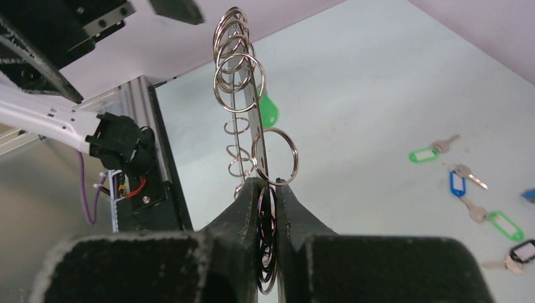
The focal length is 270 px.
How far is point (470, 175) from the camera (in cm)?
45.1
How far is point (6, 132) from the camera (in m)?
0.754
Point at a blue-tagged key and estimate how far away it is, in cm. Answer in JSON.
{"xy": [457, 182], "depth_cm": 44.9}
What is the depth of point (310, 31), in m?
0.719
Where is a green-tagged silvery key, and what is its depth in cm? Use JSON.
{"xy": [268, 108], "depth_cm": 61.3}
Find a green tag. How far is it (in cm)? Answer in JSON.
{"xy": [426, 154], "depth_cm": 48.5}
